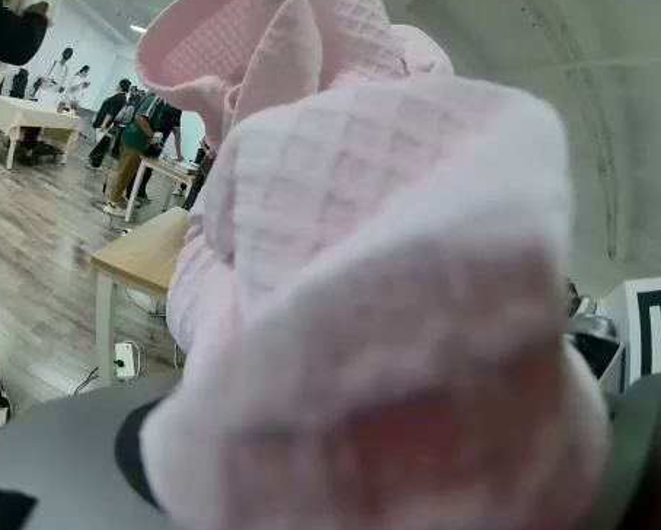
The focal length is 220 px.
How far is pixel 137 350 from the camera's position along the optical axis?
0.93 metres

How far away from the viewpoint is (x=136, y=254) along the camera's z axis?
1.851 feet

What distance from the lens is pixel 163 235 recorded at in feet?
2.49

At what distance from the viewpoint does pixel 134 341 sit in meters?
0.97

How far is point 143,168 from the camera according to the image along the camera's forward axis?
5.625 feet

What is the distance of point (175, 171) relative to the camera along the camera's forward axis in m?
1.84
